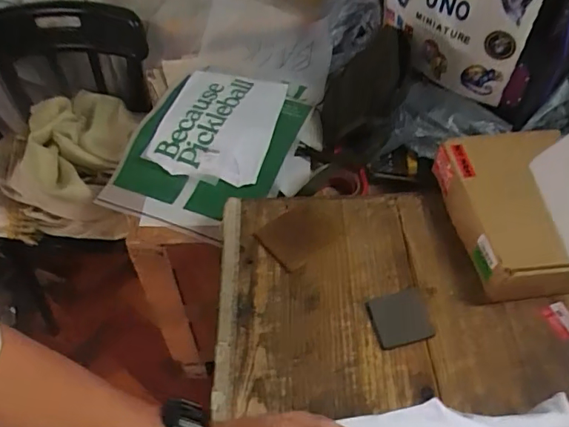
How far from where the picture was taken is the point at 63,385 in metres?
0.408

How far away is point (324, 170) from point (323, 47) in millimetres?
338

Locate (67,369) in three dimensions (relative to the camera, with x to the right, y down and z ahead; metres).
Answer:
(-0.175, 0.126, 0.412)

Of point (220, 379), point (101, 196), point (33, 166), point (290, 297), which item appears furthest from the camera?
point (33, 166)

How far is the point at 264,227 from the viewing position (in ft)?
2.732

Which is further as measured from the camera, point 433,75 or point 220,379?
point 433,75

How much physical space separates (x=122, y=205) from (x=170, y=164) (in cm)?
12.0

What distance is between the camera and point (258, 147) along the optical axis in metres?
1.017

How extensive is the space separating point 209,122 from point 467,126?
0.502 m

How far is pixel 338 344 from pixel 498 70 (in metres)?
0.551

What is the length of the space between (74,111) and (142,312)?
638mm

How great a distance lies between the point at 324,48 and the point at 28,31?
2.152 ft

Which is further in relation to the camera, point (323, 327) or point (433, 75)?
point (433, 75)

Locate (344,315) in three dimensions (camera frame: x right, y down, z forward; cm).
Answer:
(8.7, 14.6, 73.4)

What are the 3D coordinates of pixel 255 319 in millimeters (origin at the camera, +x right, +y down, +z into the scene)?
(-41, 152, 733)

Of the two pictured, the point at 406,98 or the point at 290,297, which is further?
the point at 406,98

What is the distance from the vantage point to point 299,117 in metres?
1.064

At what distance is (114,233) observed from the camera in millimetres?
1149

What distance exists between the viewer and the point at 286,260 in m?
0.793

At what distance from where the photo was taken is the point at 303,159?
3.401 feet

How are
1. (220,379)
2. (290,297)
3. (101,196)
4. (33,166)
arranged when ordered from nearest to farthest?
(220,379) < (290,297) < (101,196) < (33,166)

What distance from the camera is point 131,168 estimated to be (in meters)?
1.007

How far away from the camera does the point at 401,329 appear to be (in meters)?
0.710
